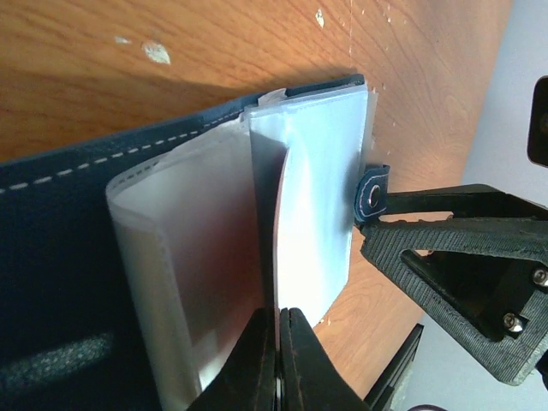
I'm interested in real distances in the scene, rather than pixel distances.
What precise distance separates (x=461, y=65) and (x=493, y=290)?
0.271m

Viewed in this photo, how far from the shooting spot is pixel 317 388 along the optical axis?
5.5cm

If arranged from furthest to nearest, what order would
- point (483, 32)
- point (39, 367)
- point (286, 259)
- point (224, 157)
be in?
point (483, 32), point (286, 259), point (224, 157), point (39, 367)

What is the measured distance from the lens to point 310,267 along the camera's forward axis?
0.439ft

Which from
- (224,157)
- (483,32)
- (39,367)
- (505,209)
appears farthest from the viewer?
(483,32)

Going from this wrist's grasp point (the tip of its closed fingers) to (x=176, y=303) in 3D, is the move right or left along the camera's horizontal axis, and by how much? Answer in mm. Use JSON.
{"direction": "left", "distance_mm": 24}

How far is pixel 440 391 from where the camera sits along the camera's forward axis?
64.0 cm

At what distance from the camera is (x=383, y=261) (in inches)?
5.52

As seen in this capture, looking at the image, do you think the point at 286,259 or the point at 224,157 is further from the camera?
the point at 286,259

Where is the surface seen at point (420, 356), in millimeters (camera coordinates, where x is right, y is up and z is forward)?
(297, -298, 659)

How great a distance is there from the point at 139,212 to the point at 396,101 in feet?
0.586

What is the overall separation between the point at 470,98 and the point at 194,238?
46.1cm

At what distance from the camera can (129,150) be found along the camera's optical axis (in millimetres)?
67

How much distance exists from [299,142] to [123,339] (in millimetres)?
71

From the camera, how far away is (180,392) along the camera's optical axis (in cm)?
8.8

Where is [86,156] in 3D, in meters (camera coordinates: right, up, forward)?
(-0.034, 0.009, 0.061)

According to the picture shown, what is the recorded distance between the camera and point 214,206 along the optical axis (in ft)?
0.280

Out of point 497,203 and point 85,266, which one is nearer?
point 85,266

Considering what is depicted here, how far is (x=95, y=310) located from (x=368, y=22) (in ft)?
0.487

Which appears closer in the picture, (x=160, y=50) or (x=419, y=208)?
(x=160, y=50)

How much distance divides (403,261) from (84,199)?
12.0 centimetres

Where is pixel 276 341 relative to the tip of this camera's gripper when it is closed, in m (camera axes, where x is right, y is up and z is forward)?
(0.000, 0.004, -0.019)

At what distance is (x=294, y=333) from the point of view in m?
0.075

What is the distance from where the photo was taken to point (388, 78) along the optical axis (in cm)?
17.8

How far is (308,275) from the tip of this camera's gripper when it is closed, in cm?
4.2

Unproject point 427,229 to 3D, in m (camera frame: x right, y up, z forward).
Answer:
(0.061, -0.009, 0.131)

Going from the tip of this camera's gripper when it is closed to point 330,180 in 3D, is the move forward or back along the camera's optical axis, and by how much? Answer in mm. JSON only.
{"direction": "forward", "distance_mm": 32}
